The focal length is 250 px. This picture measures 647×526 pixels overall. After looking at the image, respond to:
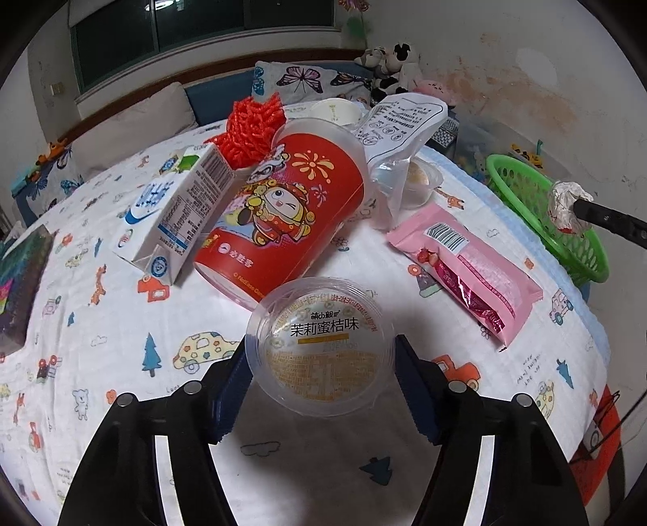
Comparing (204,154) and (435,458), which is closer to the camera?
(435,458)

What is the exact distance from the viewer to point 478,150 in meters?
0.654

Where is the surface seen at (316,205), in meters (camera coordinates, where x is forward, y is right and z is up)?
(0.134, -0.003, 0.039)

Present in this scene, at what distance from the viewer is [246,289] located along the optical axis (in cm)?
11.5

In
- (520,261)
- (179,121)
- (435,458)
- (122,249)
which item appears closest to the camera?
(435,458)

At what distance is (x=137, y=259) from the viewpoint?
128 mm

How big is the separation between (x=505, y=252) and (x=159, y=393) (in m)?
0.305

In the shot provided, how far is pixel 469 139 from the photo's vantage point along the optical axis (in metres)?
0.669

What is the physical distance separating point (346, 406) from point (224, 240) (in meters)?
0.095

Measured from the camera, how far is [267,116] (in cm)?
16.1

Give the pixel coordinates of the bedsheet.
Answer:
[101,364]

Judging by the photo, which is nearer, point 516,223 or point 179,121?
point 516,223

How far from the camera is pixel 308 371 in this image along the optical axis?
0.103 meters

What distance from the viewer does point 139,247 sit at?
128 millimetres

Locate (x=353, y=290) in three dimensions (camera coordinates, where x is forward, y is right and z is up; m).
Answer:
(0.120, 0.015, -0.007)

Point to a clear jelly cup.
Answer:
(322, 348)

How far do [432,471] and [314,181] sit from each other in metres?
0.177

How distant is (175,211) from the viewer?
0.485ft

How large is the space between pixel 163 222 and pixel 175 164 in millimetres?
58
